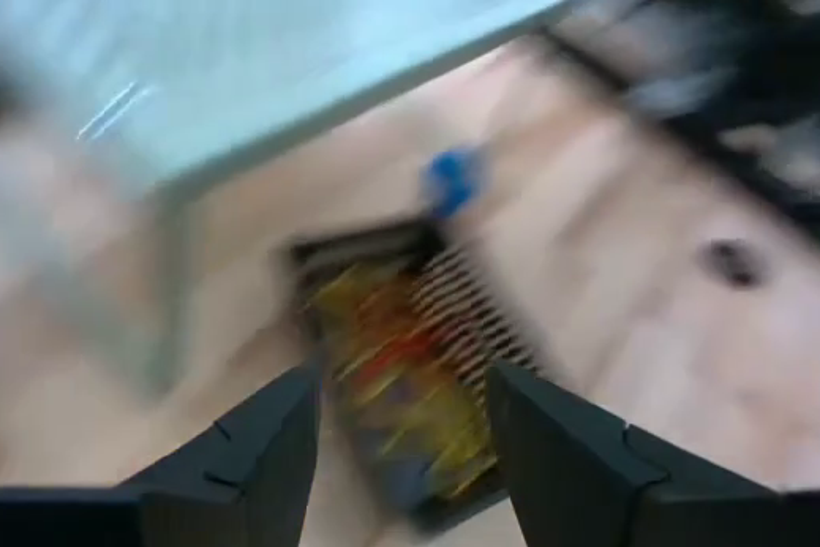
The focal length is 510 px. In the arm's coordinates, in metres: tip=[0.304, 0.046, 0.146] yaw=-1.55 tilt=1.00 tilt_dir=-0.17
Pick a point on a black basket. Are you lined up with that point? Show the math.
Black basket: at (413, 380)
Where the gripper would land, going straight down: (283, 525)
Gap right in the image ≈ 0.064 m
Gap up in the image ≈ 0.078 m
Image right, in the arm's axes = (cos(yaw), sin(yaw)) = (cos(-1.55), sin(-1.55)) = (0.021, -1.000)
Image up, in the arm's axes = (-sin(yaw), cos(yaw)) = (1.000, 0.021)
Move = gap right · image right + gap up · image up = 0.064 · (0.021, -1.000) + 0.078 · (1.000, 0.021) = (0.079, -0.062) m
Goal = tip + move = (0.304, 0.046) + (0.079, -0.062) = (0.383, -0.016) m
Length of the move = √(0.079² + (-0.062)²) = 0.100 m
Lined up (within 0.02 m)? 0.100 ≥ 0.02, so no
